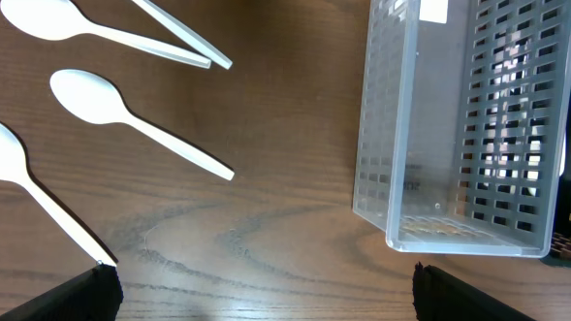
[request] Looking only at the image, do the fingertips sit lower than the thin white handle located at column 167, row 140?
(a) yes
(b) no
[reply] a
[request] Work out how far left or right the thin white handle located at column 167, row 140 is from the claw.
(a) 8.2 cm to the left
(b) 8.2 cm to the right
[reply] a
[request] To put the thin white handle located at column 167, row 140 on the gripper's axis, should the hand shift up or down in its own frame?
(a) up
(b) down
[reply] b
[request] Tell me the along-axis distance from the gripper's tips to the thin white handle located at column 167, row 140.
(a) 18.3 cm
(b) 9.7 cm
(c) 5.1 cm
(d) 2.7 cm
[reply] a
